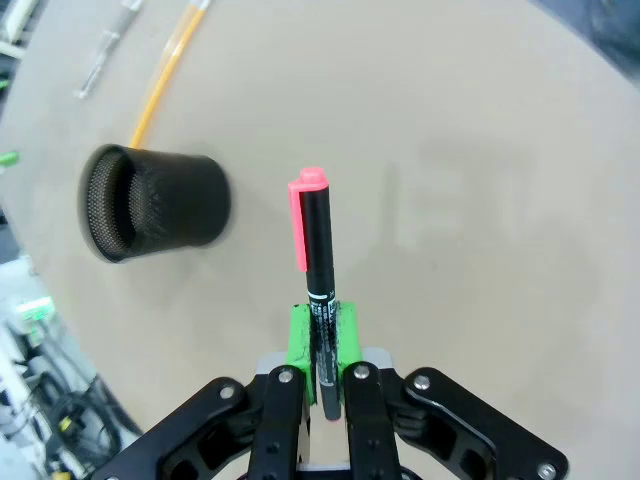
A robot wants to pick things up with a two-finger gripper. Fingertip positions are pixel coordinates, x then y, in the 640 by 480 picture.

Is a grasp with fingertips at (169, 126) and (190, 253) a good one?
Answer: No

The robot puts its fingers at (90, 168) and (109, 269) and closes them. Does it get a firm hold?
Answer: No

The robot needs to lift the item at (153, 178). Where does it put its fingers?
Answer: [[132, 145], [150, 261]]

